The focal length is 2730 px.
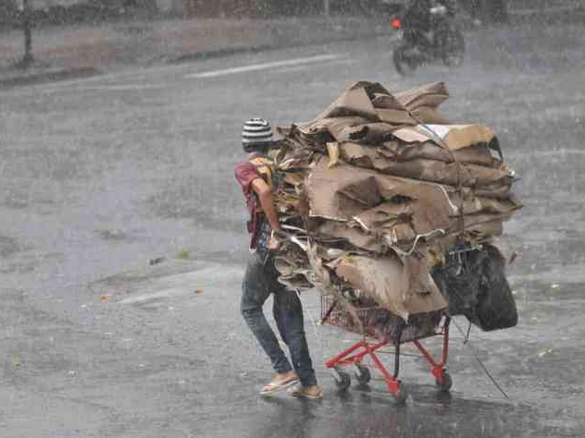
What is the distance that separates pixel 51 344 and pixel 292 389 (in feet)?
11.9

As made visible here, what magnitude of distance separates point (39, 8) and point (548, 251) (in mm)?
44047

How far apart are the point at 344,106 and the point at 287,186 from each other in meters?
0.68

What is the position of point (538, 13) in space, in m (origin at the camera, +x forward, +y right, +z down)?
(77.49, 6.98, -5.85)

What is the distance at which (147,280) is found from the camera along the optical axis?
22.6 metres

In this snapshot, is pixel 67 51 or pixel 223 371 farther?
pixel 67 51

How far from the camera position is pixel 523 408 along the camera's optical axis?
49.4ft

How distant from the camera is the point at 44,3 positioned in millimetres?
65821

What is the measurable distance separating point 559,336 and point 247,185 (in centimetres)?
349

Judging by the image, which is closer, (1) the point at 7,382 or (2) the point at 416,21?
(1) the point at 7,382

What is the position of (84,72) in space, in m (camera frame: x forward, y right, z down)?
(56.47, -4.30, -3.04)

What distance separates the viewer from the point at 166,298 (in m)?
21.3

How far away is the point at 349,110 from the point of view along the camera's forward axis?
49.2 feet

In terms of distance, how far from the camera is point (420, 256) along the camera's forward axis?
14265mm

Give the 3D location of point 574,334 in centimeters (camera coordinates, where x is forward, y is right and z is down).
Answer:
(1795, 186, 76)

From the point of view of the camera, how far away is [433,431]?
47.2 feet

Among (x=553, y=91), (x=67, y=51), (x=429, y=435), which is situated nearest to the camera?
(x=429, y=435)

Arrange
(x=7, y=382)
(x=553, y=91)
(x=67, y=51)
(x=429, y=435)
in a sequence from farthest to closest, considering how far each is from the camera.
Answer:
(x=67, y=51)
(x=553, y=91)
(x=7, y=382)
(x=429, y=435)

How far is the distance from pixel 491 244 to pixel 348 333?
150 inches

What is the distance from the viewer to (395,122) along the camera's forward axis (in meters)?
14.9

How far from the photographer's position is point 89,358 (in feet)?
59.4

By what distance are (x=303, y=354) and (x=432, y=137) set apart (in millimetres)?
1678
